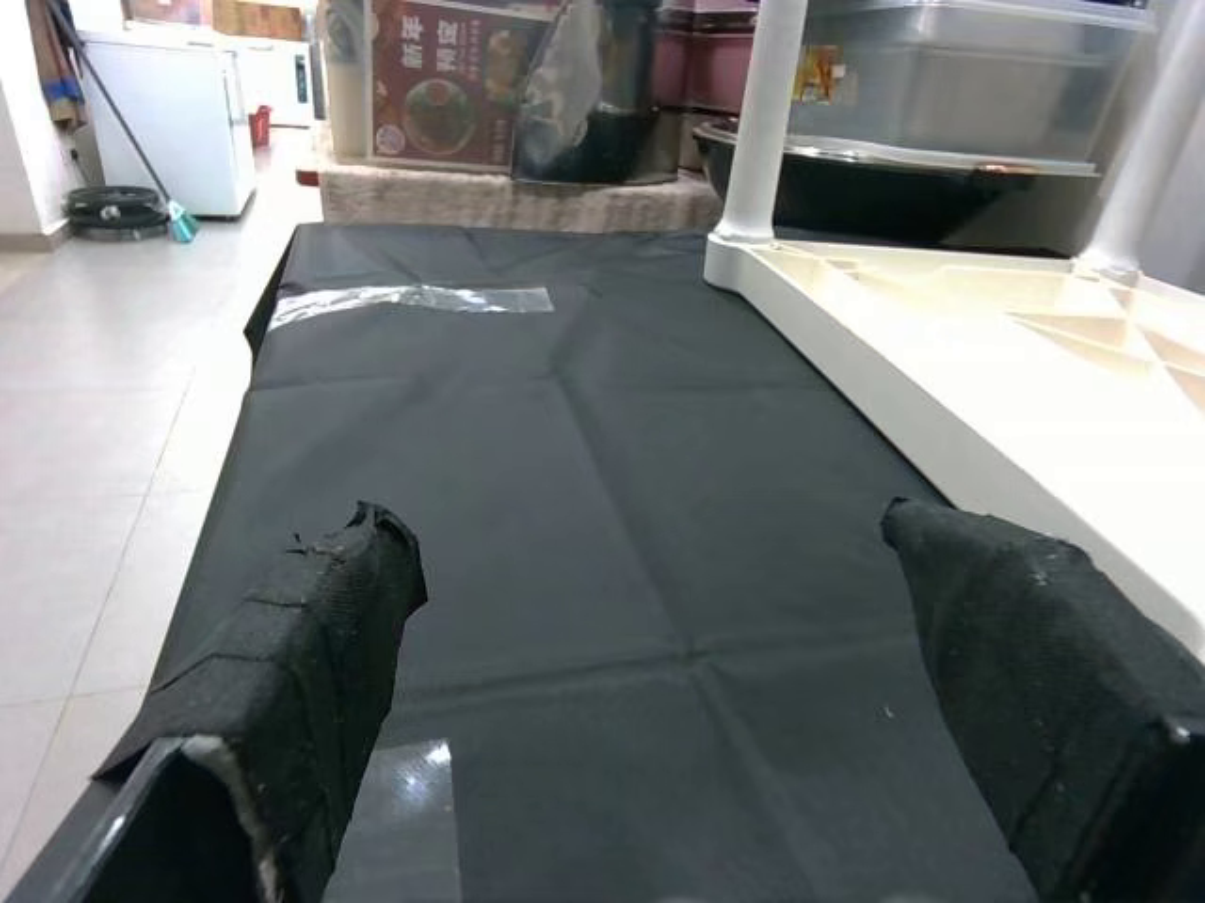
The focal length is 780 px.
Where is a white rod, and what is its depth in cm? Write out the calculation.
Pixel: (746, 224)
Opposite edges: (740, 116), (787, 123)
Span in the image = sqrt((787 - 740)^2 + (123 - 116)^2) = 48 px
Actual span: about 3.5 cm
Depth = focal length * actual span / span in the image = 780 * 3.5 / 48 = 56.9 cm
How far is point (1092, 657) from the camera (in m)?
0.067
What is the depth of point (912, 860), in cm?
17.8
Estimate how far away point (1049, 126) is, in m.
0.788
